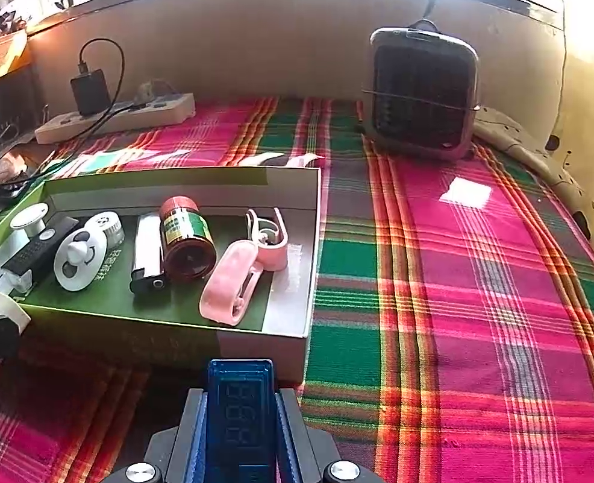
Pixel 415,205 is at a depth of 298mm.
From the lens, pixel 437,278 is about 228mm away.
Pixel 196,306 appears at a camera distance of 203mm.
